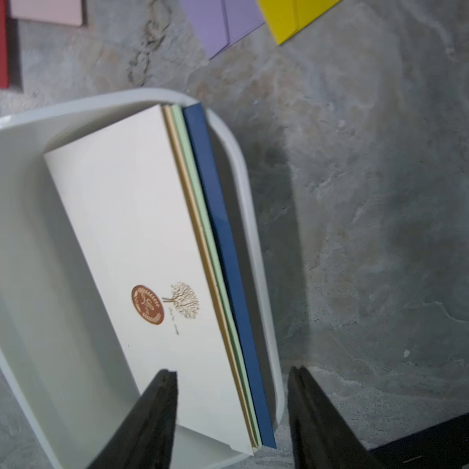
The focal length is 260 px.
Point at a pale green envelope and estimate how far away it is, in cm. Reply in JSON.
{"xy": [177, 113], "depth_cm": 13.1}
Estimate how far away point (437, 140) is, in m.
0.23
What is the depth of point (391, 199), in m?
0.24
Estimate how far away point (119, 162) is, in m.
0.15
